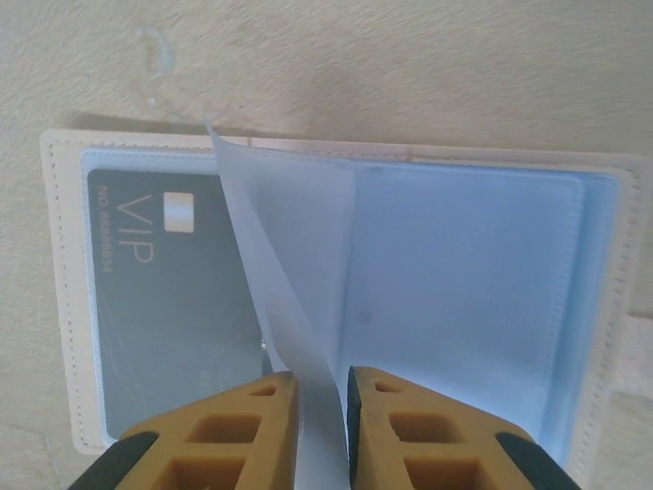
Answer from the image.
Operator: How far is the card holder at (469, 306) beyond where the jaws currently end, along the gripper axis?
Robot: ~0.8 in
Operator: Give the vertical distance between the gripper's pointing direction and the card holder at (469, 306) in the hand-mounted camera view.
Robot: up 0.3 in
Operator: need to line up on the grey card at (163, 306), how much each way
Robot: left 2.0 in / up 0.0 in
Operator: Could you work out how far sideways the hand needs to shift to line up with the card holder at (469, 306)?
Robot: right 1.5 in
Operator: Report the depth value at the grey card at (163, 306).
Robot: ~4.8 in
